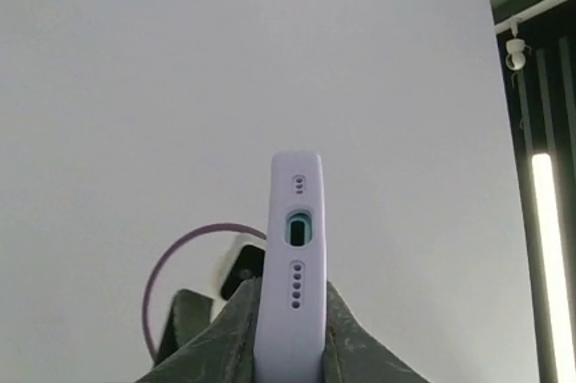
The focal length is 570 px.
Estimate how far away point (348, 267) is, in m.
0.887
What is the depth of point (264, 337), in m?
0.099
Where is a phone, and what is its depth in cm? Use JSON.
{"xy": [293, 282], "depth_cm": 10.7}
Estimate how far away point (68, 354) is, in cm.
80.2
